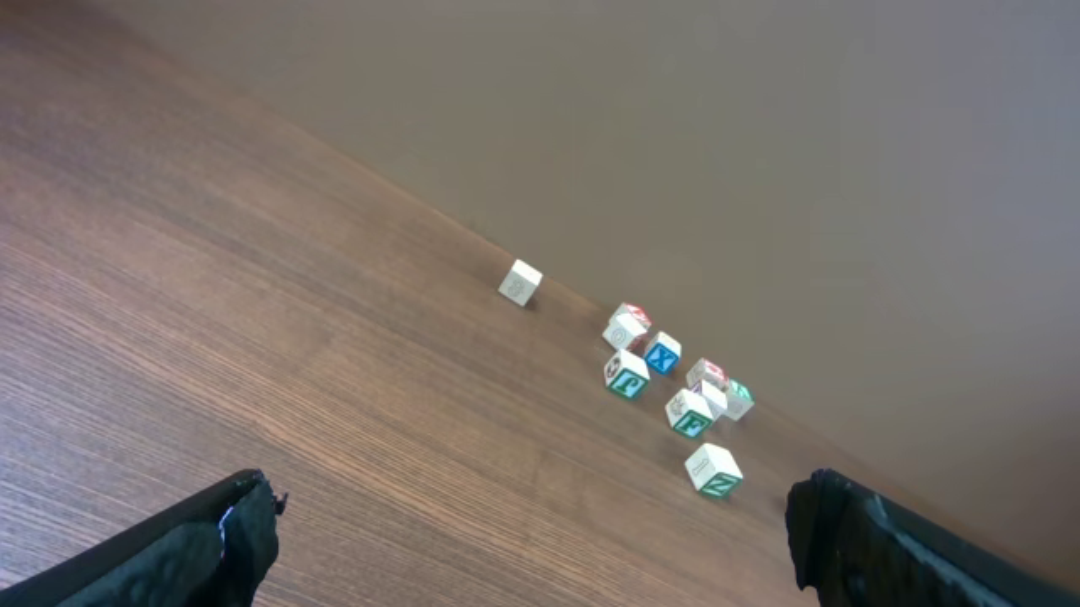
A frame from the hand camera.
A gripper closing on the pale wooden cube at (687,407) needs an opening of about 0.040 metres.
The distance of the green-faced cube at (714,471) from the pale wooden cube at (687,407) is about 0.075 metres.
